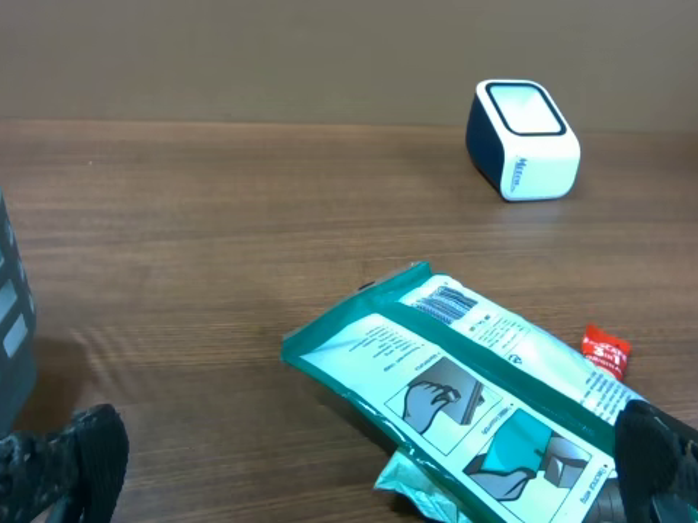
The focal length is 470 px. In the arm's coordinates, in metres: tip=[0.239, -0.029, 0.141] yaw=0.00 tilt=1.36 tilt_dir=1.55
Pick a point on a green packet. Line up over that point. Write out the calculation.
Green packet: pixel (495, 407)
Where the gripper would land: below the image
Gap right in the image ≈ 0.073 m
Gap up in the image ≈ 0.087 m
Image right, in the arm's axes = (cos(yaw), sin(yaw)) = (cos(0.00), sin(0.00)) = (1.000, 0.000)
Image up, in the arm's axes = (-sin(yaw), cos(yaw)) = (0.000, 1.000)
Move = gap right × image right + gap up × image up = 0.073 × (1.000, 0.000) + 0.087 × (0.000, 1.000) = (0.073, 0.087) m
Target = tip + move = (0.239, -0.029) + (0.073, 0.087) = (0.312, 0.058) m
Length of the move = √(0.073² + 0.087²) = 0.114 m
Lined up already (within 0.02 m)? 0.114 ≥ 0.02, so no
